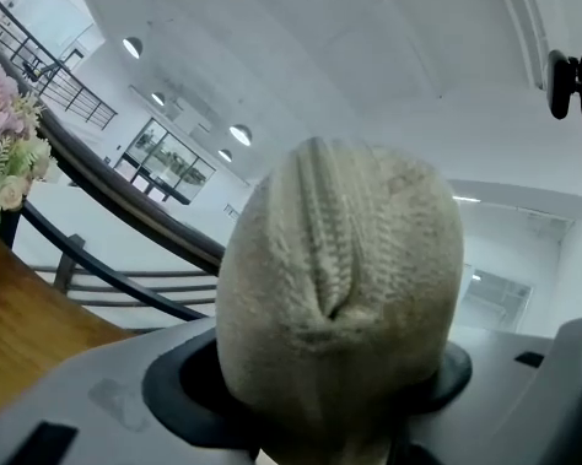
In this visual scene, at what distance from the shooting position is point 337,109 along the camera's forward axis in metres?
2.718

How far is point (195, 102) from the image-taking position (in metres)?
4.431

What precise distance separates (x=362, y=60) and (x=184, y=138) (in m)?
5.149

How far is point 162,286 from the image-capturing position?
1.629m

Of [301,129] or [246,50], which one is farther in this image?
[301,129]

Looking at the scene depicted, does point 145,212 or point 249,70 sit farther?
point 249,70

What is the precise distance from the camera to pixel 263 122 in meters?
4.085

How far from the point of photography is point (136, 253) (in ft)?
4.901

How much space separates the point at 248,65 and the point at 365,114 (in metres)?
2.345

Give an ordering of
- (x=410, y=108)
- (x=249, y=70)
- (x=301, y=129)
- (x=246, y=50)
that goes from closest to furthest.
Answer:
(x=410, y=108), (x=246, y=50), (x=249, y=70), (x=301, y=129)

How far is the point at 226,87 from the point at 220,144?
6.244 ft

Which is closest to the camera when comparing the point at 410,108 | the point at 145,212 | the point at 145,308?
the point at 145,212

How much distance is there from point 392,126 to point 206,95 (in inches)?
185.22

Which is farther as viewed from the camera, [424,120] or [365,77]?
[365,77]

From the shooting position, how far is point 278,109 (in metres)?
3.477

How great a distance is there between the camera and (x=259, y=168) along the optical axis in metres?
5.568

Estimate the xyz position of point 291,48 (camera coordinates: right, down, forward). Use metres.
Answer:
(-0.046, -2.694, 2.012)

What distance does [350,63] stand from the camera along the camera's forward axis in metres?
1.807

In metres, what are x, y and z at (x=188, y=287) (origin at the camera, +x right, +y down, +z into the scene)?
(-1.040, 0.566, 1.757)

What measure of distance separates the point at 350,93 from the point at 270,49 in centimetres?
148.3

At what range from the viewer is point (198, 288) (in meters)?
1.816

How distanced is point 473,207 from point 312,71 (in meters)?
3.077

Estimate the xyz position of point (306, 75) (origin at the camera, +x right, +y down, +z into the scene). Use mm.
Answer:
(201, -2478, 2365)
